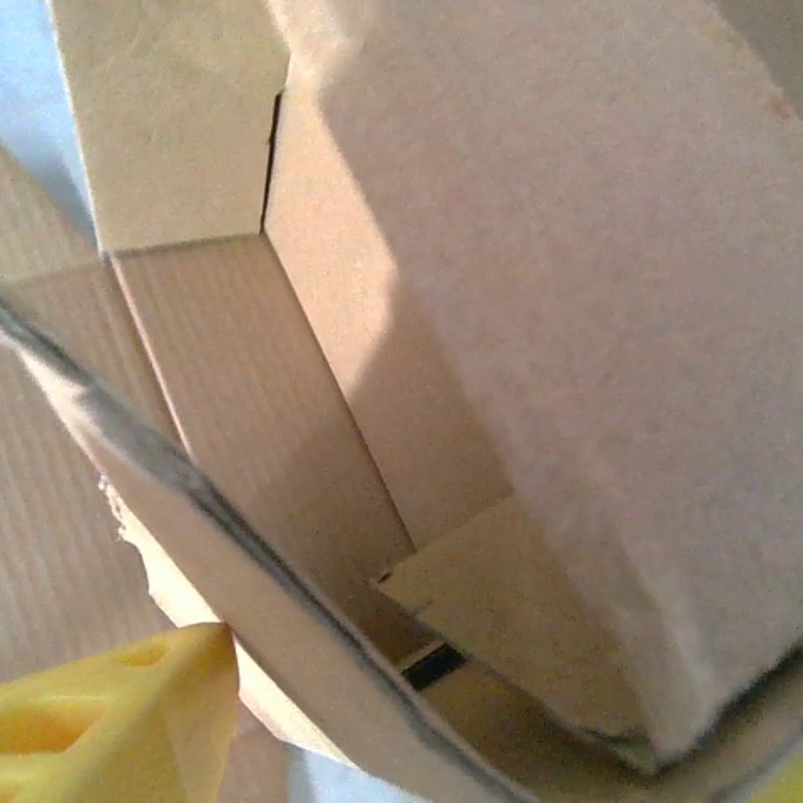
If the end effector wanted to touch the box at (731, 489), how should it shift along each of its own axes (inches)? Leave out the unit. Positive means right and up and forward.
1.0, 1.6, -0.7
